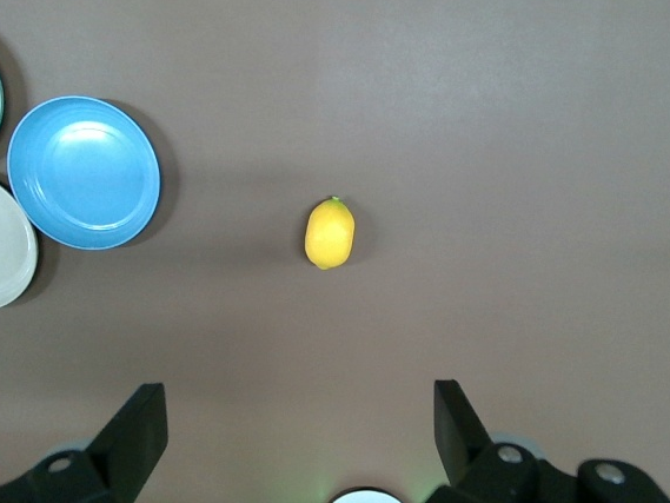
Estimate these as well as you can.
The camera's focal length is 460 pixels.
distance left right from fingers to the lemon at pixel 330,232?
right by 13 mm

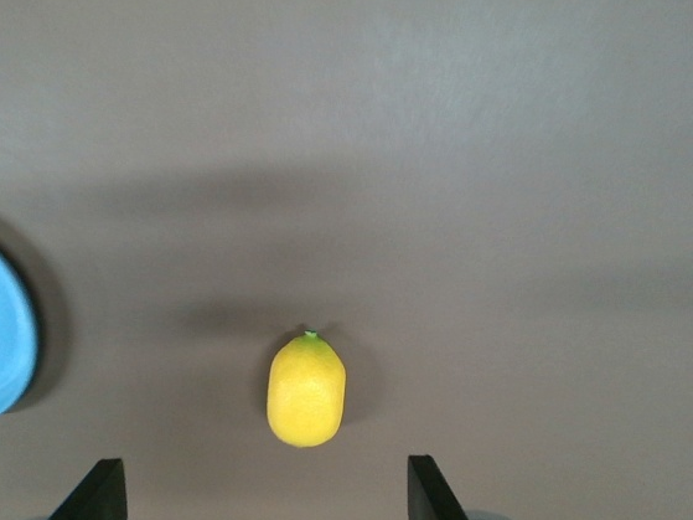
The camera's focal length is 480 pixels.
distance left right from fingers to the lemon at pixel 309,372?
right by 19 mm

